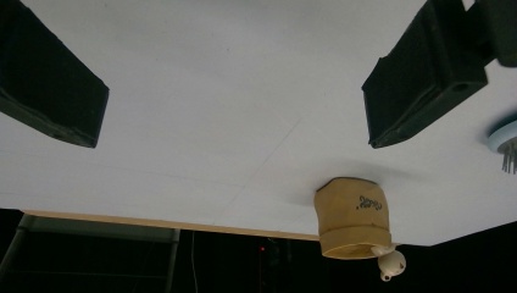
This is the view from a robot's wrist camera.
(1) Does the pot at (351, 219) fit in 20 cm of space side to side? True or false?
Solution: true
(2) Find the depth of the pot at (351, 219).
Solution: approx. 27.9 cm
